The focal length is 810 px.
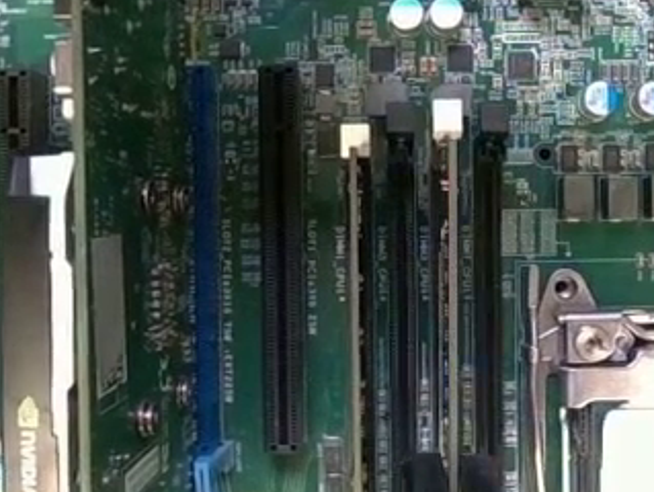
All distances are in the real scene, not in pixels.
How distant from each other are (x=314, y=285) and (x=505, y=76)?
2.68 inches

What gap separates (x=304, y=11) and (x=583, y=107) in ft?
0.231

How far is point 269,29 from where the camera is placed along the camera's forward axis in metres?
0.195

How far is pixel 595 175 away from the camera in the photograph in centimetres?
18.7

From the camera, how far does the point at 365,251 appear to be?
0.189 meters

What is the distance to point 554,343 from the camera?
189mm

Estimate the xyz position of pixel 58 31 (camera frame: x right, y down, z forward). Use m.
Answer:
(-0.065, -0.052, 0.199)

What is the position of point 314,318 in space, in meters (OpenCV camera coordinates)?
(-0.003, 0.017, 0.196)

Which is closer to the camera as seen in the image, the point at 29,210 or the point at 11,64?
the point at 29,210

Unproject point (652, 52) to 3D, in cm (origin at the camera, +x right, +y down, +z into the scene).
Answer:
(7.9, -4.7, 18.8)

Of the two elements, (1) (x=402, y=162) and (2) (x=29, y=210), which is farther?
(1) (x=402, y=162)

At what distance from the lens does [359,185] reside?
18.1 cm

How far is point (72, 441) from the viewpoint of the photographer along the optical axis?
130mm

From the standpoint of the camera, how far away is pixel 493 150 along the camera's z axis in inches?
7.18

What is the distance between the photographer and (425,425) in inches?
7.53

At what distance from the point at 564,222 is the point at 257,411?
0.087m

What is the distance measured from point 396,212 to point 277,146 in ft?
0.106

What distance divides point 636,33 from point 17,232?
0.145 m

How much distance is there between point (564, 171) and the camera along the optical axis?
7.48 inches

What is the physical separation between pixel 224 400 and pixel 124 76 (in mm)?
87
